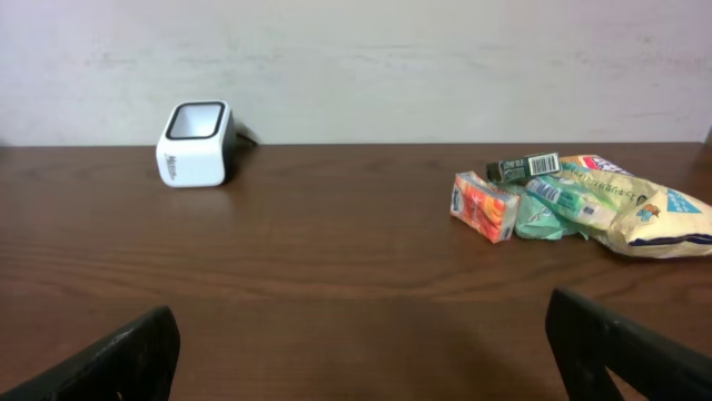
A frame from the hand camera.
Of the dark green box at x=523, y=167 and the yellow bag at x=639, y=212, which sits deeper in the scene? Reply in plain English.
Out of the dark green box at x=523, y=167 and the yellow bag at x=639, y=212, the one further from the camera is the dark green box.
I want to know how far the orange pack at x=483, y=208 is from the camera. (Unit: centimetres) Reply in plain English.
The z-distance from the camera to the orange pack at x=483, y=208 is 36.9cm.
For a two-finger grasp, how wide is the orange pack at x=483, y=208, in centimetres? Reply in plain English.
Side to side, the width of the orange pack at x=483, y=208 is about 5.2cm.
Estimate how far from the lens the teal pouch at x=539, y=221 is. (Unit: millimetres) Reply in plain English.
From the viewpoint of this photo, the teal pouch at x=539, y=221 is 370mm away.
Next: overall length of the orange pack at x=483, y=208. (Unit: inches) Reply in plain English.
Based on the photo, the length of the orange pack at x=483, y=208 is estimated at 2.9in.
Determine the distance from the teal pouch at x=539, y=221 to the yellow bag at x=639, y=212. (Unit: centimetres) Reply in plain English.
The real-world distance between the teal pouch at x=539, y=221 and the yellow bag at x=639, y=212 is approximately 8.2cm.
